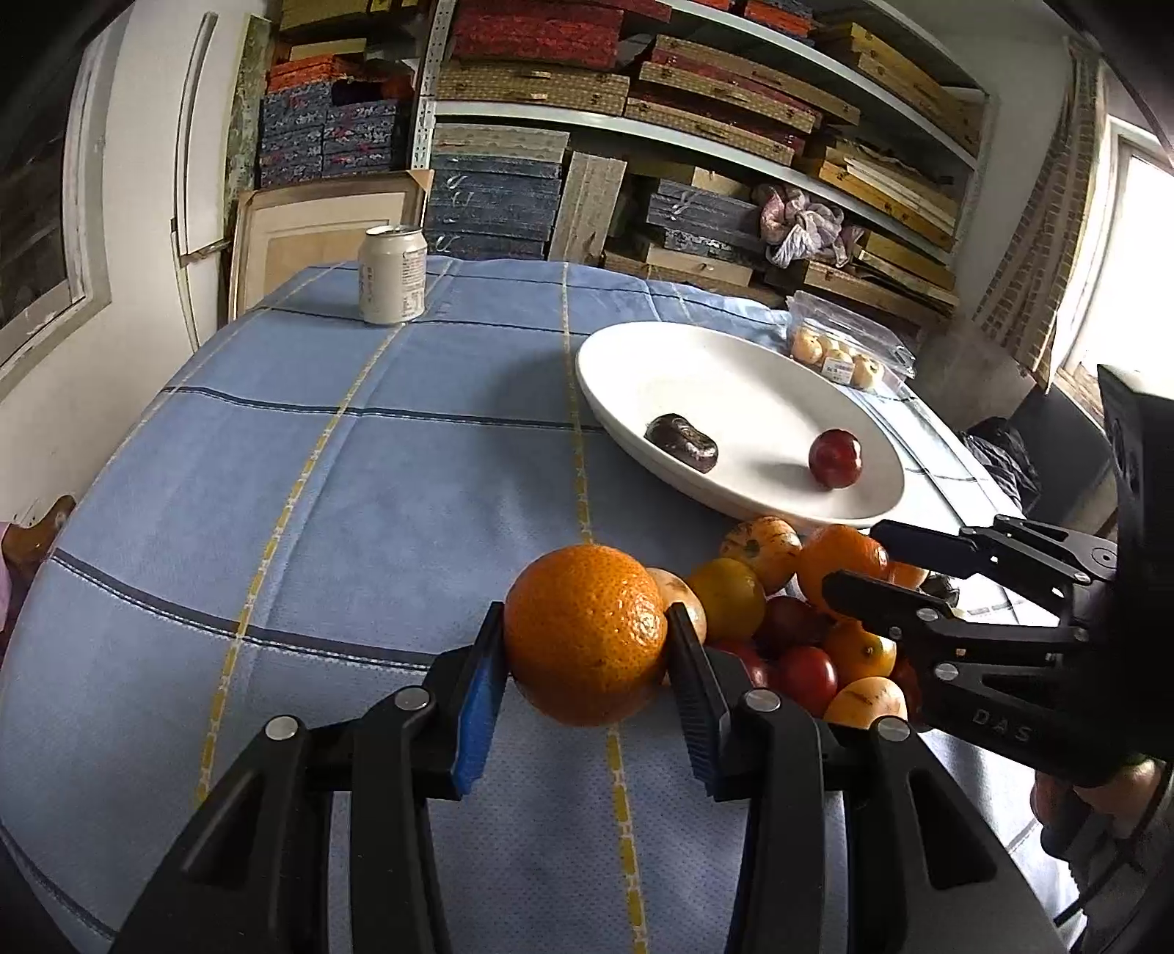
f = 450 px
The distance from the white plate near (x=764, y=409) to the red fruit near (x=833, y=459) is 11 centimeters.
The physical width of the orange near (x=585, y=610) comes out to 4 centimeters.
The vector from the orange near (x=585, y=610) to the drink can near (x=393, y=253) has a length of 37 centimeters.
